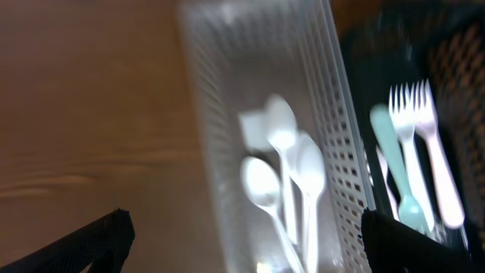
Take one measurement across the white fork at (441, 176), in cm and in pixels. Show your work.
Actual size ≈ 15.7 cm
Endpoints: (417, 88), (455, 228)
Apparent size = √((455 - 417)² + (228 - 88)²) = 145 px
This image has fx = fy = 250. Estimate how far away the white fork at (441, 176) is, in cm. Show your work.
Distance = focal length × actual size / apparent size = 250 × 15.7 / 145 = 27.1 cm
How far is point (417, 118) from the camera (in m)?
0.270
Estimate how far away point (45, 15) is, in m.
0.314
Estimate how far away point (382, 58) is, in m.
0.279
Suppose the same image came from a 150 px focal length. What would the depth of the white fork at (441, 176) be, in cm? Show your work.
Distance = focal length × actual size / apparent size = 150 × 15.7 / 145 = 16.2 cm
